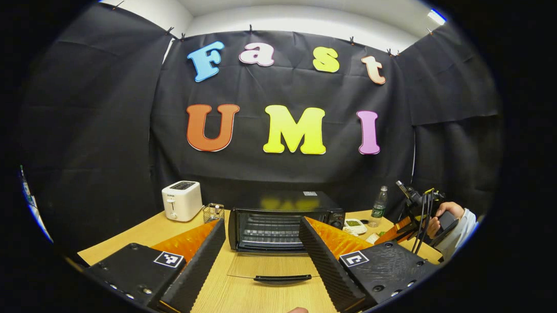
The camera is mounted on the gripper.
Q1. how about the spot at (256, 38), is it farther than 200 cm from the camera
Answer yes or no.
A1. no

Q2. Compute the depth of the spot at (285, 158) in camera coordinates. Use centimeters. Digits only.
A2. 81.0

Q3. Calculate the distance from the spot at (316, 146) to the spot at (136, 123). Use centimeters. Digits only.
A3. 97.6

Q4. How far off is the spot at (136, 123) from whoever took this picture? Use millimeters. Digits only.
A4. 599

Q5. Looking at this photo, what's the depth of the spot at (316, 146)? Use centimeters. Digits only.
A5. 82.6

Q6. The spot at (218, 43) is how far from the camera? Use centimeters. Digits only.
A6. 79.9

